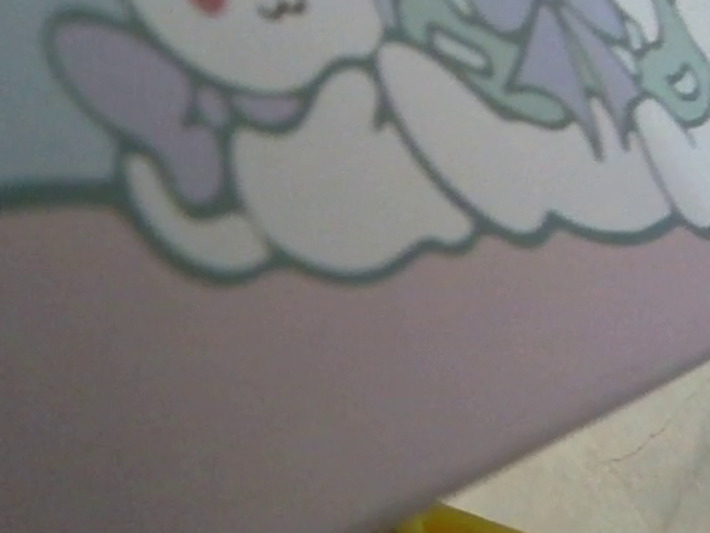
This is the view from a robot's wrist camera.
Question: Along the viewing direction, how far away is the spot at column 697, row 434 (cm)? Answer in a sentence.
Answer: The spot at column 697, row 434 is at a depth of 19.8 centimetres.

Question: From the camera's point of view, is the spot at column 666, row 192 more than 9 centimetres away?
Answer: No.

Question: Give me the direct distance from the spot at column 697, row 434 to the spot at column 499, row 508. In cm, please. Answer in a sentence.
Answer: The vector from the spot at column 697, row 434 to the spot at column 499, row 508 has a length of 9.1 centimetres.

